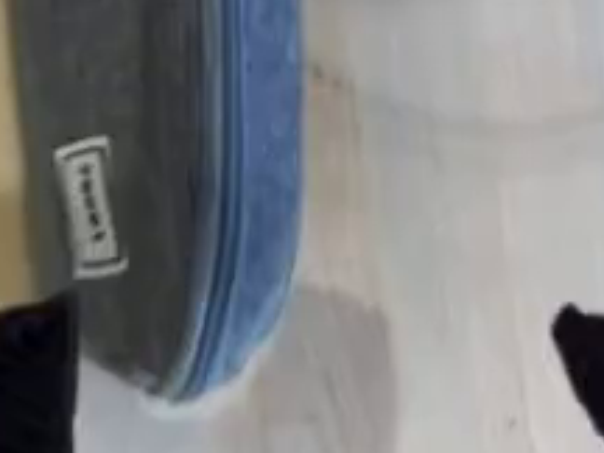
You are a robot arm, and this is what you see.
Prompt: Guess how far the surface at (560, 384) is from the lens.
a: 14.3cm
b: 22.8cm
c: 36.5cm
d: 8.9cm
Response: c

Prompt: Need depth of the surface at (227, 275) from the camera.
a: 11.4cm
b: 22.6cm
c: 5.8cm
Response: b

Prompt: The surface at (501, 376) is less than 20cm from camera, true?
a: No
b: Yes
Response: a

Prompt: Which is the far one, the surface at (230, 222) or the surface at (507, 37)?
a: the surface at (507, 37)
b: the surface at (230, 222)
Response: a

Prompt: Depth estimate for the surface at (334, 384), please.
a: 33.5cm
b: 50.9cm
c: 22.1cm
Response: a

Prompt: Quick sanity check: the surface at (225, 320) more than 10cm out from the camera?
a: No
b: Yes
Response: b

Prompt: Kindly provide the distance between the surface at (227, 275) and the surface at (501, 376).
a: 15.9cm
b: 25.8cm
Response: a

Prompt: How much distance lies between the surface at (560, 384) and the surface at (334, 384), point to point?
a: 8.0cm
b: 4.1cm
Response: a

